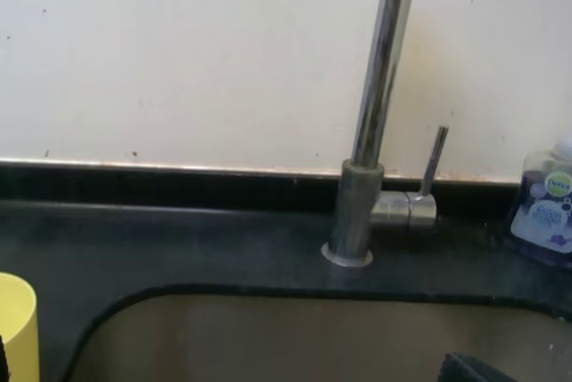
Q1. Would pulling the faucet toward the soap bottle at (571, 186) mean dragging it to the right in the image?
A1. Yes

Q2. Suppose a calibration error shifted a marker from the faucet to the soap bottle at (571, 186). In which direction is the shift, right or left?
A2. Right

